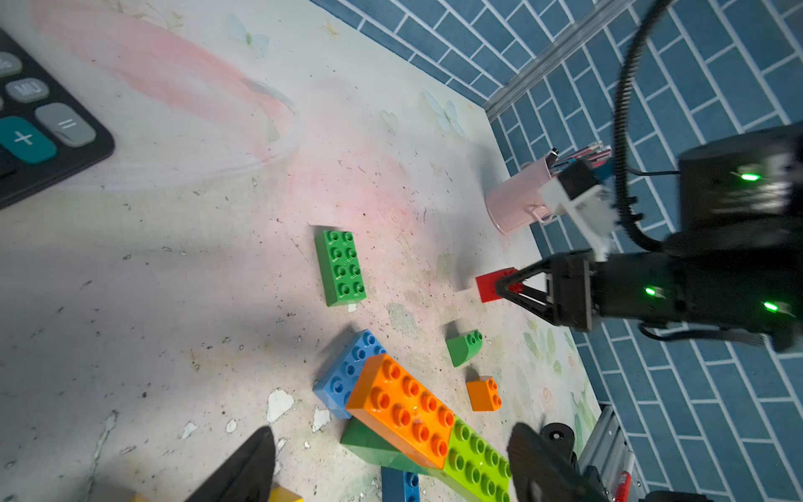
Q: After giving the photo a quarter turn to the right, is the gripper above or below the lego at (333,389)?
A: below
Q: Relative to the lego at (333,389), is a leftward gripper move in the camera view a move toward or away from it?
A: toward
